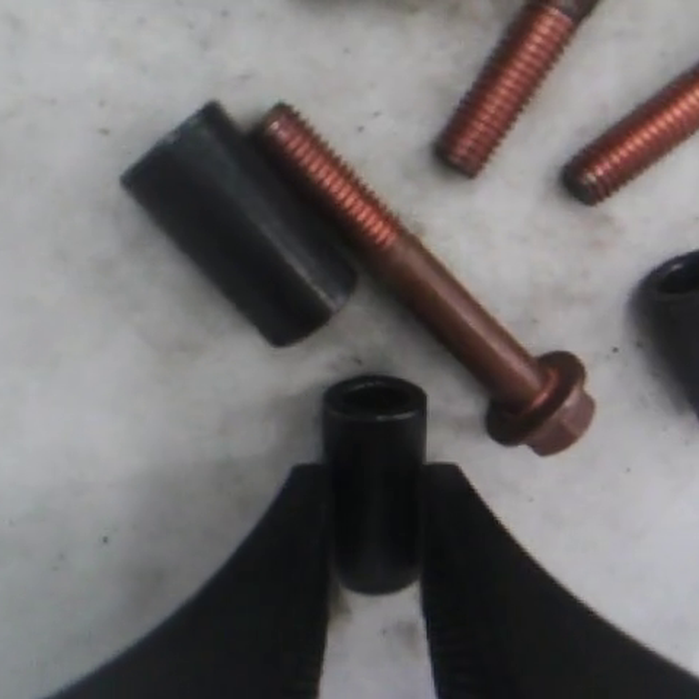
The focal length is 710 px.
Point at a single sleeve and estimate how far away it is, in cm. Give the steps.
Location: (373, 439)
Edges: (374, 374), (374, 594)
Apparent size = 594 − 374 = 220 px
Real size ≈ 3.6 cm
Depth = focal length × real size ÷ apparent size = 710 × 3.6 ÷ 220 = 11.6 cm
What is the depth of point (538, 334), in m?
0.130
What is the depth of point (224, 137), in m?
0.097
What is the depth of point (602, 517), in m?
0.145
